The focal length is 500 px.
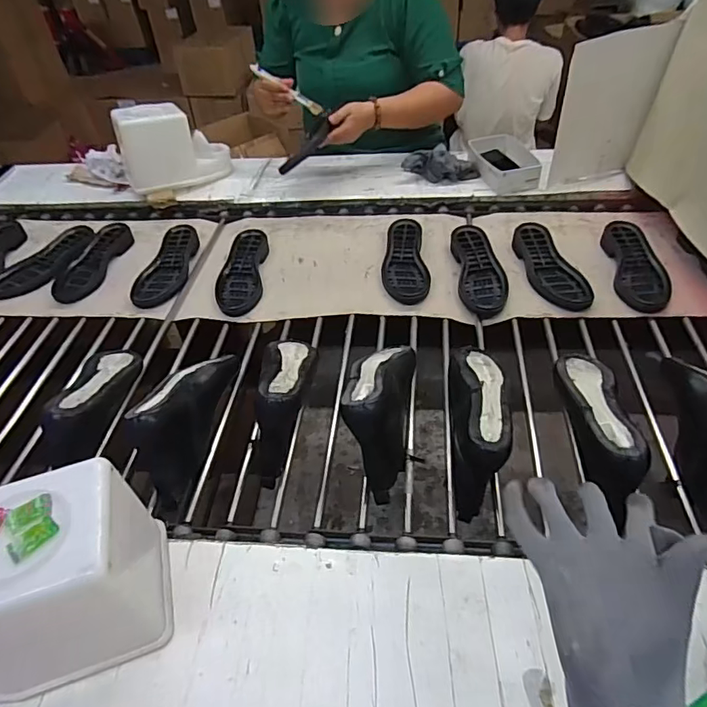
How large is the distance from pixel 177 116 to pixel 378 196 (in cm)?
49.8

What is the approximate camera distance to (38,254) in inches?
43.76

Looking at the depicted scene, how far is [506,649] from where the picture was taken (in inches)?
19.31

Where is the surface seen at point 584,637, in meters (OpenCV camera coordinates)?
(0.148, 0.182, 0.322)

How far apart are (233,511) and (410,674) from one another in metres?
0.291

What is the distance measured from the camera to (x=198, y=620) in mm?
526

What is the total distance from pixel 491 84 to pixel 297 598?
2242mm

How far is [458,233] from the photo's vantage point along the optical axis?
1.040m

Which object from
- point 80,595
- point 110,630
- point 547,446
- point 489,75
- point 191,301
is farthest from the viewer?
point 489,75

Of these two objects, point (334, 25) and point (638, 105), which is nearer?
point (638, 105)

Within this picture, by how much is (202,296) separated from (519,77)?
5.992 feet

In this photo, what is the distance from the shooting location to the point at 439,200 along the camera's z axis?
1170 mm

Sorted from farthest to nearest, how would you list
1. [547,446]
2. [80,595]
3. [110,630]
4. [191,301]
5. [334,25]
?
1. [334,25]
2. [191,301]
3. [547,446]
4. [110,630]
5. [80,595]

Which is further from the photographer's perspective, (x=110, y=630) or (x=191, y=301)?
(x=191, y=301)

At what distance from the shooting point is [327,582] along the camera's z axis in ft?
1.788

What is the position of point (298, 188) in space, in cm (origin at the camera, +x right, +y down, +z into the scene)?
(-13.5, -40.8, 124.4)

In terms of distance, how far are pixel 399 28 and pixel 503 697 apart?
4.306ft

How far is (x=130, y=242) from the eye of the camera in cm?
112.9

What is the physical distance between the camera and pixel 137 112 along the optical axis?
1165mm

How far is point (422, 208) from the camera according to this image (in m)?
1.174

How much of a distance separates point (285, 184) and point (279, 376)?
2.385 feet

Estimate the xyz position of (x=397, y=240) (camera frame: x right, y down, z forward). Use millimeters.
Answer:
(92, -234, 1042)

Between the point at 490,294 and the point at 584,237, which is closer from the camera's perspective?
the point at 490,294
